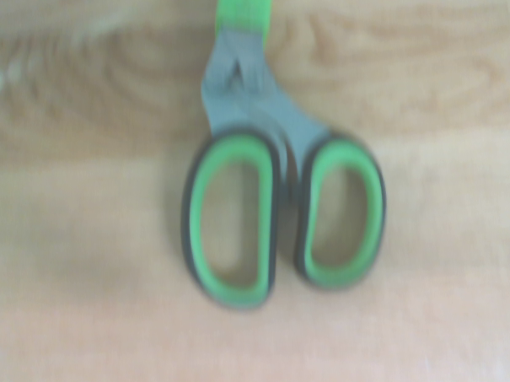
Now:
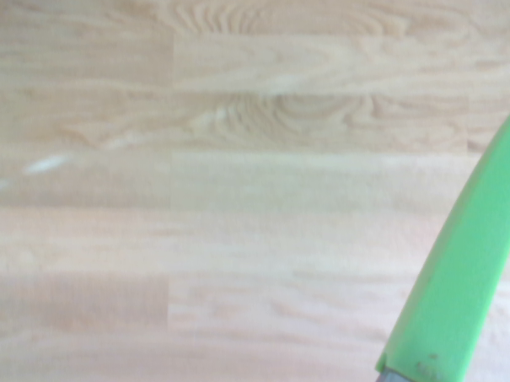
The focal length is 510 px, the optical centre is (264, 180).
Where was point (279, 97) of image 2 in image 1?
[113, 35]
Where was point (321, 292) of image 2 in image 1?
out of view
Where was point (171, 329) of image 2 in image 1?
out of view
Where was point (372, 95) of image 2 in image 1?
[311, 19]
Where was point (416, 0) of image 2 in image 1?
out of view
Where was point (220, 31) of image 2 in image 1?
out of view
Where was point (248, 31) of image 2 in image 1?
out of view
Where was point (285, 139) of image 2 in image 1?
[134, 124]
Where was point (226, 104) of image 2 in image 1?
[2, 60]
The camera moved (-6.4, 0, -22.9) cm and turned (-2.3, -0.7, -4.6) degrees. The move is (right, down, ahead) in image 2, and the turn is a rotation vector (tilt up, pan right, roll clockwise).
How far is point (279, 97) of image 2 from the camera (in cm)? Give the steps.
In image 1: (113, 35)
Lens distortion: small
With the camera's turn undone = (113, 35) rotated by (2.3, 0.7, 4.6) degrees = (131, 2)
Parallax in x = 131 − 279 = -148 px
Pixels from centre = 131 − 264 = -133 px
Depth = (focal length × move right − pixels from centre × move ahead) ÷ parallax = (510 × (-6.4) − (-133) × (-22.9)) ÷ (-148) = (-3264 − 3045.7) ÷ (-148) = -6309.7 ÷ (-148) = 42.6 cm
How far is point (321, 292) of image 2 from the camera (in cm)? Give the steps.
In image 1: out of view, so can't triangulate
Depth ≈ 42.8 cm
